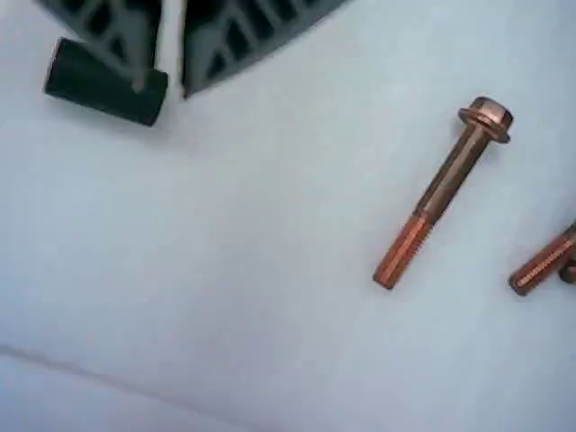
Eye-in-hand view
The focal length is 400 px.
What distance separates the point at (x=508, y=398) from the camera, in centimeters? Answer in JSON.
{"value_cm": 24.2}

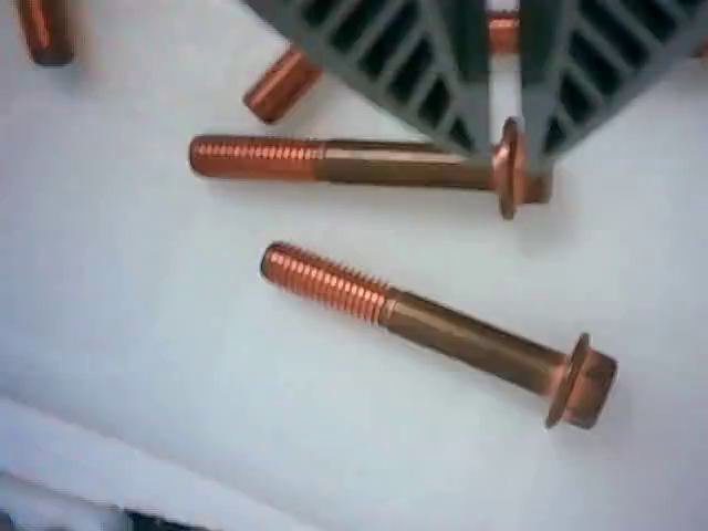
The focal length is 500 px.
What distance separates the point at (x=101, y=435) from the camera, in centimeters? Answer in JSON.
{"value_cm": 22.2}

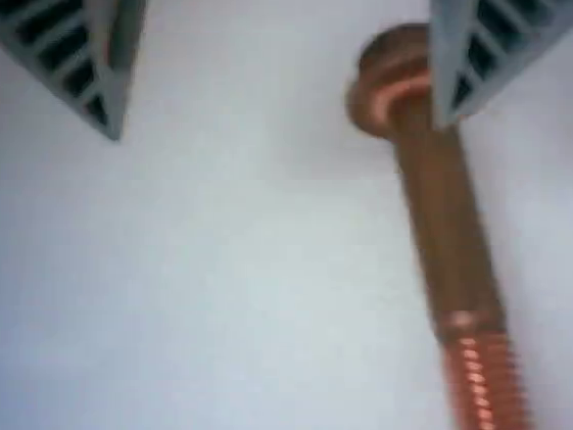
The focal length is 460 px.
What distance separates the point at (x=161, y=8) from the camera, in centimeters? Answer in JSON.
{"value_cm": 14.4}

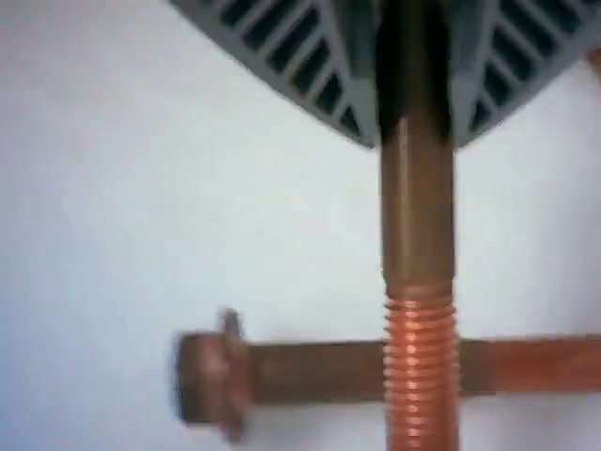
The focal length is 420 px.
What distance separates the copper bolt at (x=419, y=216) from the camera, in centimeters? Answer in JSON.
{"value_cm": 9.2}

